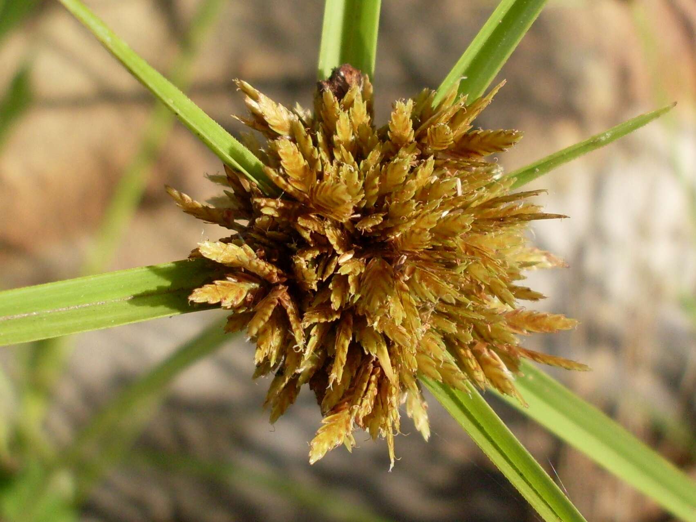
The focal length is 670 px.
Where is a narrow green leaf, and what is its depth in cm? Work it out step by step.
Position in the image: (582, 148)
Edge pixels: (506, 176), (676, 103)
Apparent size = √((676 - 506)² + (176 - 103)²) = 185 px
Real size ≈ 1.1 cm
Depth = focal length · real size / apparent size = 670 · 1.1 / 185 = 4.0 cm
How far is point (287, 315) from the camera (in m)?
0.037
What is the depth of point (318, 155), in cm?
3.8
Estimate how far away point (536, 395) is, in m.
0.044
